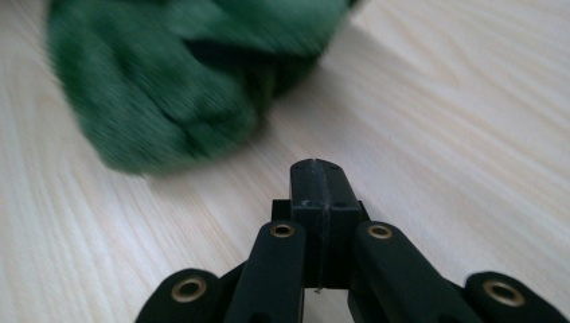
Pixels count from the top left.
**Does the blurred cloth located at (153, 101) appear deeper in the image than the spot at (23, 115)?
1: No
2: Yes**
1

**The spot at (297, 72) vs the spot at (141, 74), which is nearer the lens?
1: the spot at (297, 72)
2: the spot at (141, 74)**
2

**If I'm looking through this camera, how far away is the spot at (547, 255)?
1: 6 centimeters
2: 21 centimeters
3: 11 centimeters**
3

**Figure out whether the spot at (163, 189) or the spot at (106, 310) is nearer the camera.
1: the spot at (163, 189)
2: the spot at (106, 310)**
2

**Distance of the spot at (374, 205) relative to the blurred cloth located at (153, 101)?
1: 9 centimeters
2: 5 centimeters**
1

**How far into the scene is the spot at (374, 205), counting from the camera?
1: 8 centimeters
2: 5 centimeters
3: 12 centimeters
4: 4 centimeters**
3

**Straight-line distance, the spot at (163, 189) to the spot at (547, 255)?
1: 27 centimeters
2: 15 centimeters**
2

